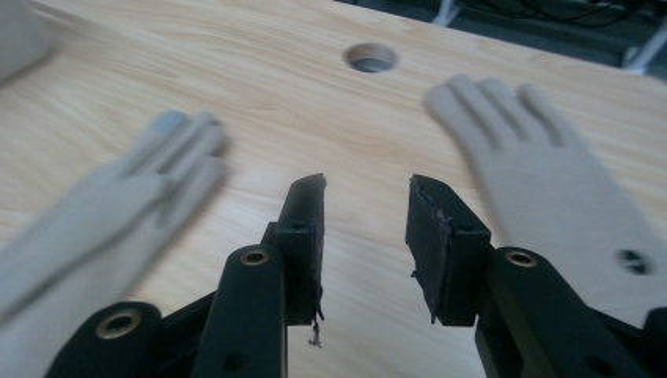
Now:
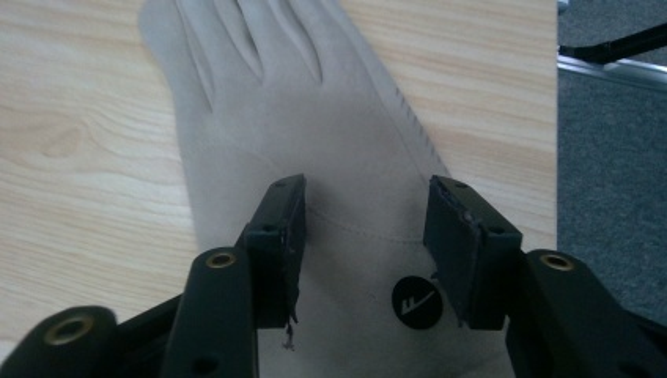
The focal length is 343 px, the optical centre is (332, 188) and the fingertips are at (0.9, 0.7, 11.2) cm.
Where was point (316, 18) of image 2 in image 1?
[552, 114]
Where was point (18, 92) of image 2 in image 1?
[358, 125]
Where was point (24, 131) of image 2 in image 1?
[368, 146]
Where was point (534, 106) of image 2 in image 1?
out of view
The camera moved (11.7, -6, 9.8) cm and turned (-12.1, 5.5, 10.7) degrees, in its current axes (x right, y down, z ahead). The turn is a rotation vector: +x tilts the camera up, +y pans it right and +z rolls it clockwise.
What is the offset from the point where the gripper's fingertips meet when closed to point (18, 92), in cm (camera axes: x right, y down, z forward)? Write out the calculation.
Same point in image 1: (358, 125)
Lens distortion: small
Without the rotation = (358, 125) rotated by (12.1, -5.5, -10.7) degrees = (306, 45)
Shift in x = 306 - 18 = 288 px
Pixels from centre = 306 - 332 = -26 px
Depth = (focal length * move right - pixels from centre * move ahead) / shift = (343 * 11.7 - (-26) * 9.8) / 288 = (4013.1 - (-254.8)) / 288 = 4267.9 / 288 = 14.8 cm
Right of the camera ≈ -13.7 cm
Down from the camera ≈ -4.2 cm
From the fingertips = (right, down, depth) - fingertips = (-13.7, -4.2, 14.8) - (0.9, 0.7, 11.2) = (-14.6, -4.9, 3.6) cm
If I closed now, would that point be between the fingertips? no
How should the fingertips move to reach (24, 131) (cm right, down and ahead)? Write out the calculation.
Same point in image 1: (368, 146)
Lens distortion: small
Without the rotation = (368, 146) rotated by (12.1, -5.5, -10.7) degrees = (320, 67)
Shift in x = 320 - 24 = 296 px
Pixels from centre = 320 - 332 = -12 px
Depth = (focal length * move right - pixels from centre * move ahead) / shift = (343 * 11.7 - (-12) * 9.8) / 296 = (4013.1 - (-117.6)) / 296 = 4130.7 / 296 = 14.0 cm
Right of the camera = (x - centre x) * depth / focal length = (24 - 332) * 14.0 / 343 = -12.6 cm
Down from the camera = (y - centre y) * depth / focal length = (131 - 188) * 14.0 / 343 = -2.3 cm
From the fingertips = (right, down, depth) - fingertips = (-12.6, -2.3, 14.0) - (0.9, 0.7, 11.2) = (-13.5, -3.0, 2.8) cm
If I closed now, would that point be between the fingertips? no
